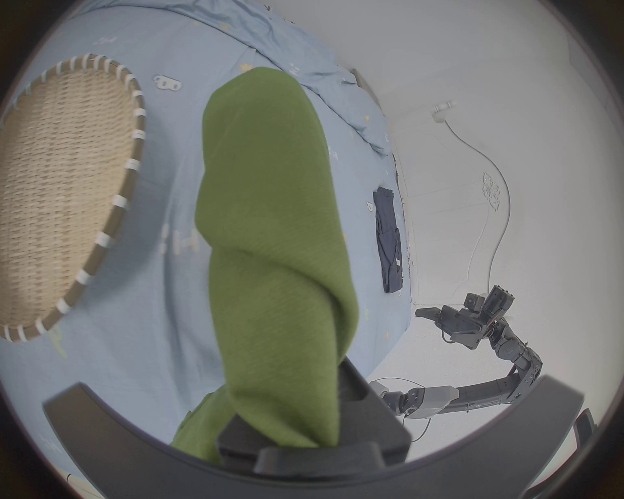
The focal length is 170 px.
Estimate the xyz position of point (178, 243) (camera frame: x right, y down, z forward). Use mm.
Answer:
(-150, -7, 159)

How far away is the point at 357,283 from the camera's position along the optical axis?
0.435 meters

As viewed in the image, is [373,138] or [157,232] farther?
[373,138]

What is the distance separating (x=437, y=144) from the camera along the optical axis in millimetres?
816

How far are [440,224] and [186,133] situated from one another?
3.688ft

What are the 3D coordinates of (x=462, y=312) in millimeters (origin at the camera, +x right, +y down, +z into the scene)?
(310, 128, 262)

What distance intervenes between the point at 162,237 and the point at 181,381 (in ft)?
0.552

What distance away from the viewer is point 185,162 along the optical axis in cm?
16.6

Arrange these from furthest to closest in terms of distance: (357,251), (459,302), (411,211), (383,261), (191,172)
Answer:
(411,211) > (459,302) > (383,261) > (357,251) > (191,172)

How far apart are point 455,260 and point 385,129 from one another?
806mm

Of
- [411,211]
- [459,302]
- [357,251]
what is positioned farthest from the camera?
[411,211]

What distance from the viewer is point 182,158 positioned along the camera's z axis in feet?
0.537

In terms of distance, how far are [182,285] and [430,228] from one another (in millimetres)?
1111

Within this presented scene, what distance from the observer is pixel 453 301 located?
0.738 metres

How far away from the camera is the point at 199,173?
18.1cm

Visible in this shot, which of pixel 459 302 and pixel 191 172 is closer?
pixel 191 172

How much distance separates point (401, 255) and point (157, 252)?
83.1cm

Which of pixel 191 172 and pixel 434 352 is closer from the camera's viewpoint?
pixel 191 172

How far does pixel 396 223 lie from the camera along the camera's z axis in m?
0.800

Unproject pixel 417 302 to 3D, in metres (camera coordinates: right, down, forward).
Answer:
(0.626, 0.315, 0.876)

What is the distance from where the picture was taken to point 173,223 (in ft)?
0.511

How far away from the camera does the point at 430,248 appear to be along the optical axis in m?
0.858

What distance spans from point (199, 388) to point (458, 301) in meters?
1.108
